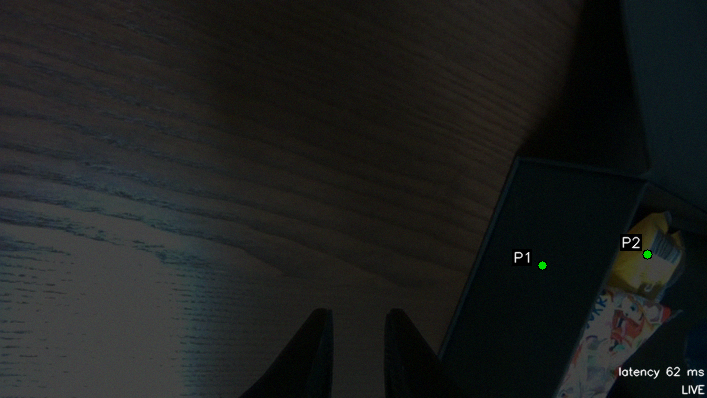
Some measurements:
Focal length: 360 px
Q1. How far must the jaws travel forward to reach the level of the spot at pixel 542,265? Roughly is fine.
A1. 4 inches.

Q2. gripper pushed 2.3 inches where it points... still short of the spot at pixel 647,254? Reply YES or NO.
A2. YES.

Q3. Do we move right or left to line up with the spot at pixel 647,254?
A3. Right.

